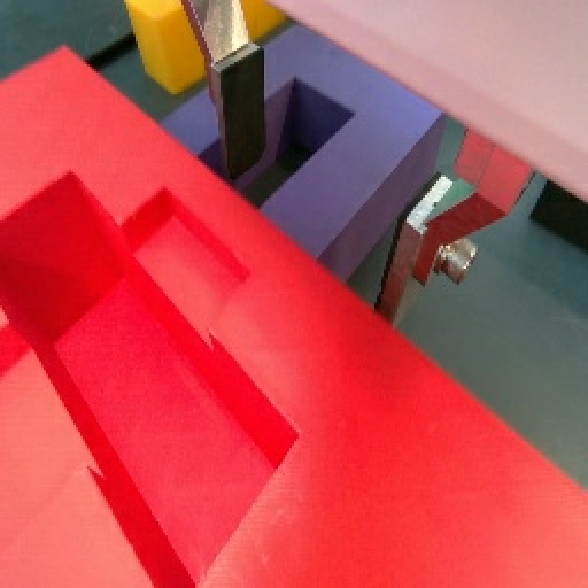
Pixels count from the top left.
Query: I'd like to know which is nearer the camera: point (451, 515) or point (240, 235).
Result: point (451, 515)
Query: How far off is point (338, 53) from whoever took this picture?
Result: about 7.6 inches
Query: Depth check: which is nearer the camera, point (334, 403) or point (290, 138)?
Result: point (334, 403)
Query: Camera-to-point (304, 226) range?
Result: about 5.4 inches
